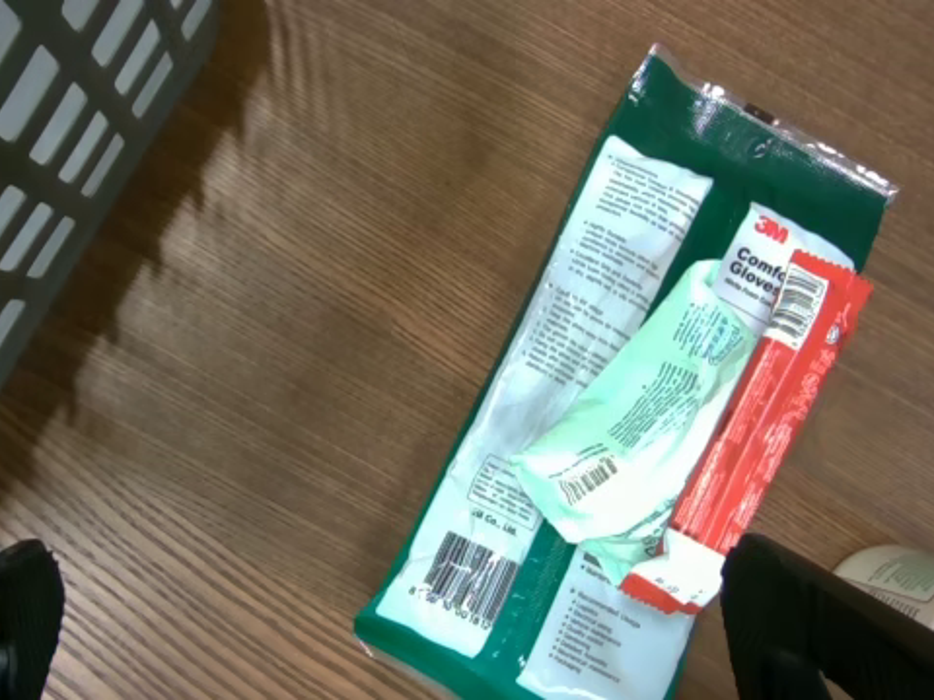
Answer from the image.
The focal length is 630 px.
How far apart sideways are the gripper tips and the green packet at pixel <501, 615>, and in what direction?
right: 4.6 cm

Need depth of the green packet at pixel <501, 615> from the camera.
~27.0 cm

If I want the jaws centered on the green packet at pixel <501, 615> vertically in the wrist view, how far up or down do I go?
down: 14.8 cm

